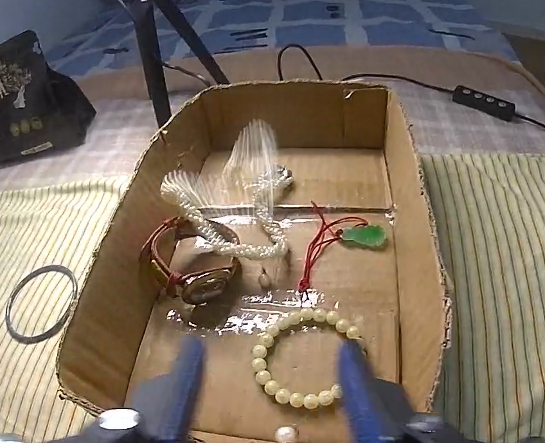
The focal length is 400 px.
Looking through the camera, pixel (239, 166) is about 32.6 centimetres away.
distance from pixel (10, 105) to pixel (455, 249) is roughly 47.3 centimetres
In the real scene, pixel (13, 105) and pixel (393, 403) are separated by 47.3 centimetres, point to point.
